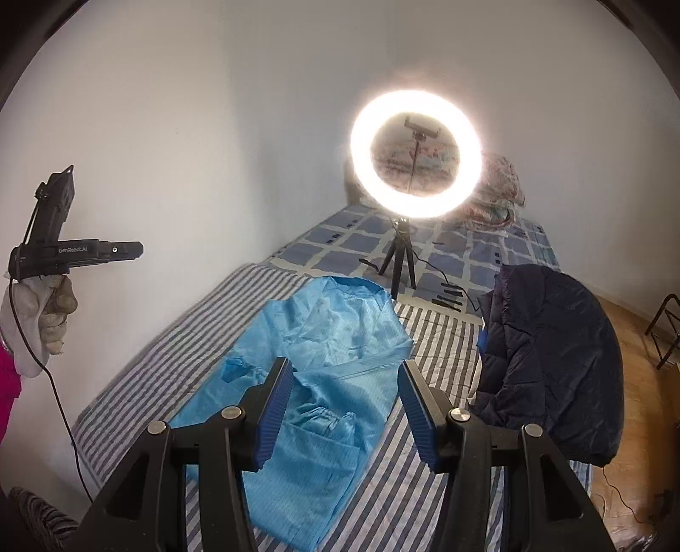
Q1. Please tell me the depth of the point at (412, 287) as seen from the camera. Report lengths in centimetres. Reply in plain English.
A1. The distance from the camera to the point at (412, 287) is 69.5 centimetres.

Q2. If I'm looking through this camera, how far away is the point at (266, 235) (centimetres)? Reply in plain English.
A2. The point at (266, 235) has a depth from the camera of 87.7 centimetres.

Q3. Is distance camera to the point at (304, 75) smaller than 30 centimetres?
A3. nope

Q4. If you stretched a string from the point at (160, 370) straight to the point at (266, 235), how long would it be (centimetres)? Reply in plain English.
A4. The 3D distance between the point at (160, 370) and the point at (266, 235) comes to 57.5 centimetres.

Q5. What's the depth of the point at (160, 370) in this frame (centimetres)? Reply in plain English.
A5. The z-distance from the camera to the point at (160, 370) is 44.8 centimetres.

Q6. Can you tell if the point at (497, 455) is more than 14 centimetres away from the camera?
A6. nope

